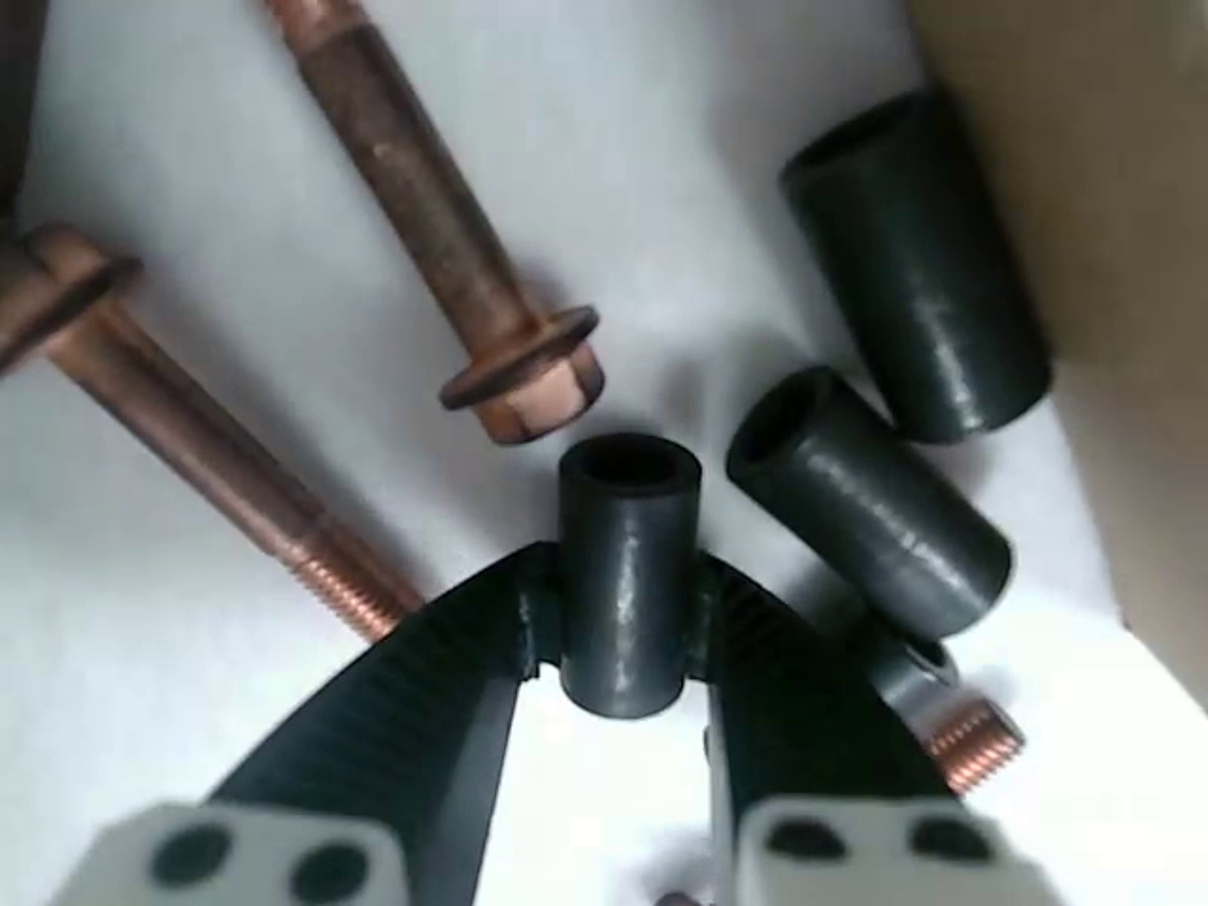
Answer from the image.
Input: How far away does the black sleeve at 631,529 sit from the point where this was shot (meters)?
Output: roughly 0.101 m
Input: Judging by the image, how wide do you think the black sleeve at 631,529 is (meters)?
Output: roughly 0.017 m
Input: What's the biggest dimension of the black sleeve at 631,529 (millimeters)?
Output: roughly 38 mm
